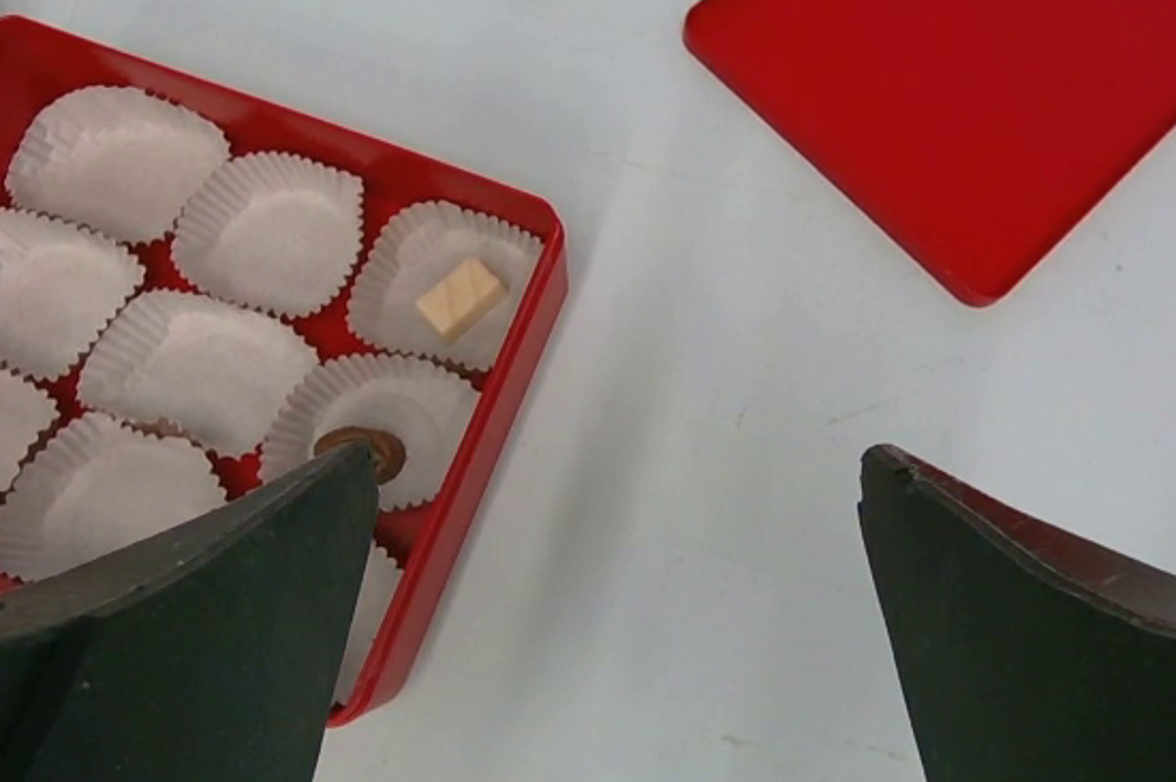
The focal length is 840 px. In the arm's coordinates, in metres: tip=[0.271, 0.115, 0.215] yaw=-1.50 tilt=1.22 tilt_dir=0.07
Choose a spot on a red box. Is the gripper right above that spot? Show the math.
Red box: pixel (24, 63)
Where the gripper would land: (615, 567)
Gap right in the image ≈ -0.247 m
Gap up in the image ≈ 0.199 m
Image right, in the arm's axes = (cos(yaw), sin(yaw)) = (cos(-1.50), sin(-1.50)) = (0.071, -0.997)
Image up, in the arm's axes = (-sin(yaw), cos(yaw)) = (0.997, 0.071)
Move = gap right × image right + gap up × image up = -0.247 × (0.071, -0.997) + 0.199 × (0.997, 0.071) = (0.181, 0.260) m
New position = tip + move = (0.271, 0.115) + (0.181, 0.260) = (0.452, 0.375) m
Length of the move = √(0.181² + 0.260²) = 0.317 m
Lined up (within 0.02 m)? 0.317 ≥ 0.02, so no
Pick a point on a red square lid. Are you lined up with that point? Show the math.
Red square lid: pixel (980, 35)
Where the gripper would land: (615, 567)
Gap right in the image ≈ 0.181 m
Gap up in the image ≈ 0.256 m
Image right, in the arm's axes = (cos(yaw), sin(yaw)) = (cos(-1.50), sin(-1.50)) = (0.071, -0.997)
Image up, in the arm's axes = (-sin(yaw), cos(yaw)) = (0.997, 0.071)
Move = gap right × image right + gap up × image up = 0.181 × (0.071, -0.997) + 0.256 × (0.997, 0.071) = (0.268, -0.162) m
New position = tip + move = (0.271, 0.115) + (0.268, -0.162) = (0.539, -0.047) m
Length of the move = √(0.268² + (-0.162)²) = 0.313 m
Lined up (within 0.02 m)? 0.313 ≥ 0.02, so no
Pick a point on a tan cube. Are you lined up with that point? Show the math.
Tan cube: pixel (471, 291)
Where the gripper would land: (615, 567)
Gap right in the image ≈ -0.060 m
Gap up in the image ≈ 0.111 m
Image right, in the arm's axes = (cos(yaw), sin(yaw)) = (cos(-1.50), sin(-1.50)) = (0.071, -0.997)
Image up, in the arm's axes = (-sin(yaw), cos(yaw)) = (0.997, 0.071)
Move = gap right × image right + gap up × image up = -0.060 × (0.071, -0.997) + 0.111 × (0.997, 0.071) = (0.106, 0.068) m
New position = tip + move = (0.271, 0.115) + (0.106, 0.068) = (0.377, 0.183) m
Length of the move = √(0.106² + 0.068²) = 0.126 m
Lined up (within 0.02 m)? 0.126 ≥ 0.02, so no
